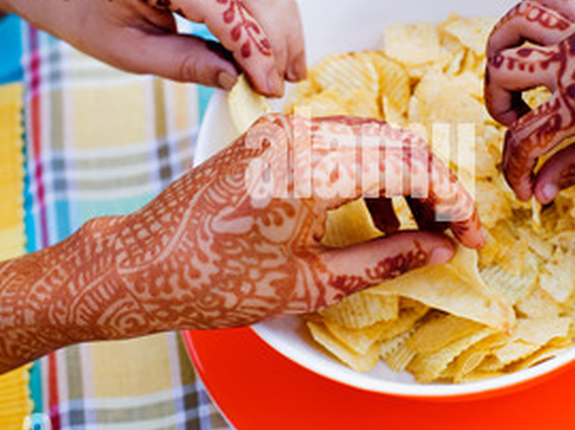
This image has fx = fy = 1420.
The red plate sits 65.2 cm from the camera.
